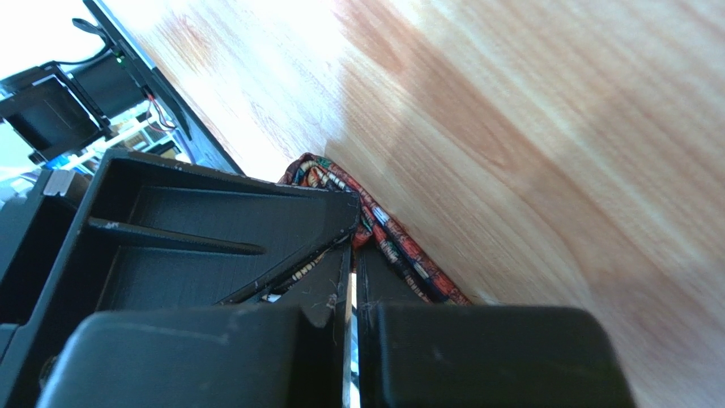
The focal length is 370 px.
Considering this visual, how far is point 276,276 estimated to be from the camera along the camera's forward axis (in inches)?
4.50

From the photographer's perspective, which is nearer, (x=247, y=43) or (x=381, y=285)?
(x=381, y=285)

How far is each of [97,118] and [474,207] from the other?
476 mm

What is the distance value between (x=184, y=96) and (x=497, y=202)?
34.1cm

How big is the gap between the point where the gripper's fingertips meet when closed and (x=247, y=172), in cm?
19.8

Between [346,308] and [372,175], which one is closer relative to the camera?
[346,308]

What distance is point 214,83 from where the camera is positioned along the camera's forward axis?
20.4 centimetres

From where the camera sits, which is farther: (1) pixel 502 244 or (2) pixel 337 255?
(2) pixel 337 255

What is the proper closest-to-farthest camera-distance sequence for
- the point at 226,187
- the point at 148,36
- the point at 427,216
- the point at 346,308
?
the point at 346,308 → the point at 427,216 → the point at 226,187 → the point at 148,36

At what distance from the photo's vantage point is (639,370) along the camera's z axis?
7.0 centimetres

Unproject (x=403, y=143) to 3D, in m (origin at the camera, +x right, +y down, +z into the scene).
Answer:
(0.011, -0.014, 0.087)

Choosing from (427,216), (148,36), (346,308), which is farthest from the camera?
(148,36)

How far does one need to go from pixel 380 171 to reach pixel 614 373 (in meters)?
0.082

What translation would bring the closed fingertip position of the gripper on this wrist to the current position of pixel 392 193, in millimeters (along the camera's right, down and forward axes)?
(11, -20, -40)

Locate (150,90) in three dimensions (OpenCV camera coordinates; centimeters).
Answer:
(-24.2, -13.1, 42.3)

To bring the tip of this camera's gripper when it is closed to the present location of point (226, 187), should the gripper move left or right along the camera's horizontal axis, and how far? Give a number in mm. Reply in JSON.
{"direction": "left", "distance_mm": 44}

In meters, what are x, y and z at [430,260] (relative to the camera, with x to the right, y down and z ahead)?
(0.023, 0.019, 0.118)

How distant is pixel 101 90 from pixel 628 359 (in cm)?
50.4

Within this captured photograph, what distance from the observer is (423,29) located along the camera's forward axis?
60 millimetres

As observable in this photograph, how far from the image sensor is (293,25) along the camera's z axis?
0.093m

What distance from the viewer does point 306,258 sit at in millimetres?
118

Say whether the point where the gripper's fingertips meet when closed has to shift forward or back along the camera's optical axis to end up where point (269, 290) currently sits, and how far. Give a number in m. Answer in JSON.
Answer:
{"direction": "back", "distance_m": 0.033}

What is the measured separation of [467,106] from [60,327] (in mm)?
113

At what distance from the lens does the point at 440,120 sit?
0.234ft

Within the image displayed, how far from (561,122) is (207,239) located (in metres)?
0.100

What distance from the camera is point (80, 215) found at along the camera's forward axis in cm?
10.2

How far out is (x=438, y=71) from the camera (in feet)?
0.208
